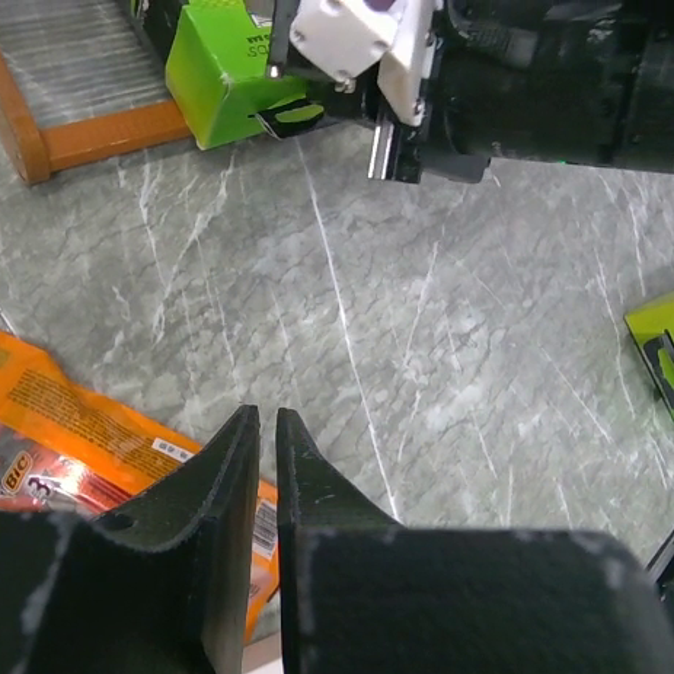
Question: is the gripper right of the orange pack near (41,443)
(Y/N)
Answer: Y.

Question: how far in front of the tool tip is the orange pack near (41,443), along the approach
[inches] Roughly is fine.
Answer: Estimated 2 in.

